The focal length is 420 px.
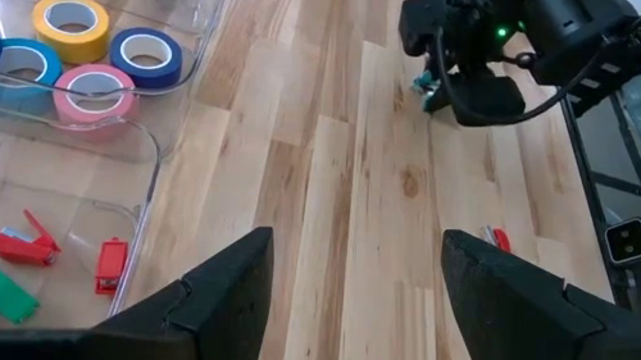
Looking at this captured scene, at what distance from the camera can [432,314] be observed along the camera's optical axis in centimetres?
37.8

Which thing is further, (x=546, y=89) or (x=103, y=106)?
(x=546, y=89)

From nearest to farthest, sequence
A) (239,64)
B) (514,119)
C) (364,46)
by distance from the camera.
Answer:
(514,119), (239,64), (364,46)

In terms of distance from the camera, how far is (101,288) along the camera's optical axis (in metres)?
0.292

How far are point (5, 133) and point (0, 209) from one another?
6.8 cm

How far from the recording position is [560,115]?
0.605 m

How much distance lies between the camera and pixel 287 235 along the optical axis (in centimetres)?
37.1

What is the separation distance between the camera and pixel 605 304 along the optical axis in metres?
0.067

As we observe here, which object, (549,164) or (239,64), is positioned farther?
(549,164)

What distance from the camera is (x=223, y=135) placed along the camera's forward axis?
40.1 centimetres

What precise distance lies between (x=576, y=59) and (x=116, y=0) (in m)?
0.444

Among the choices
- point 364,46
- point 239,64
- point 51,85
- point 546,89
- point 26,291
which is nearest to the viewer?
point 26,291

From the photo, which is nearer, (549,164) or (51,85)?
(51,85)

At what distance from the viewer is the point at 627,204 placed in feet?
6.701

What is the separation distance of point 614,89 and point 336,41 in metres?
0.656

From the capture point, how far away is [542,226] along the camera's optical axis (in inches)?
18.82

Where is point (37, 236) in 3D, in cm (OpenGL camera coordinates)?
(-20.1, -4.0, -29.4)

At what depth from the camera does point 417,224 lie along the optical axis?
42.1cm

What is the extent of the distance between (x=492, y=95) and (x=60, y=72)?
39.5 cm

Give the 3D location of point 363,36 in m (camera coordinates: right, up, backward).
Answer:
(0.057, 0.189, -0.546)

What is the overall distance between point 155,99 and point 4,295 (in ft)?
0.674

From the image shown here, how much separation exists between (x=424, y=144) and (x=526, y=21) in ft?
0.571

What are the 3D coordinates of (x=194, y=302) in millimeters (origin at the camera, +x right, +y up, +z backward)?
(-20, -20, -67)
